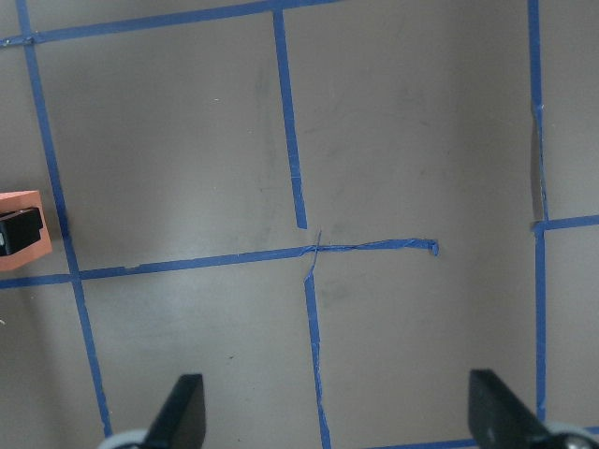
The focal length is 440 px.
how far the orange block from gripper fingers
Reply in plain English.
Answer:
The Euclidean distance from the gripper fingertips to the orange block is 14.6 inches.
